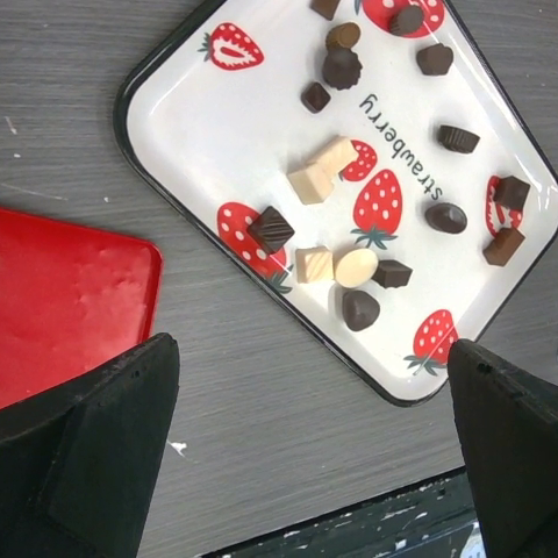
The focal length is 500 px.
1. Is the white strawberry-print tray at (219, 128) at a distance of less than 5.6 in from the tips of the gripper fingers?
No.
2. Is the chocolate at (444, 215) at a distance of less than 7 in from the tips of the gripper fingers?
No.
